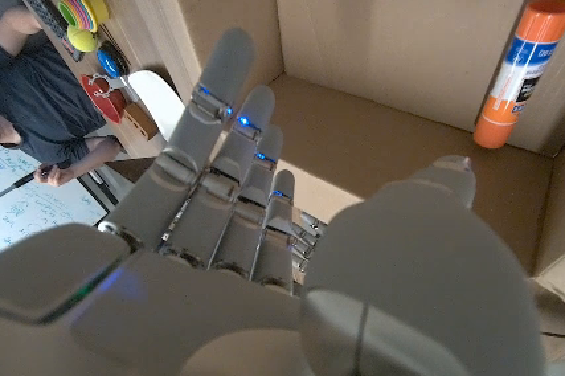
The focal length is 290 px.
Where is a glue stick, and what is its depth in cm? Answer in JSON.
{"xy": [524, 68], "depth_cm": 21.6}
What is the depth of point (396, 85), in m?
0.308
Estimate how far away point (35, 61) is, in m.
1.093
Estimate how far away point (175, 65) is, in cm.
53.8
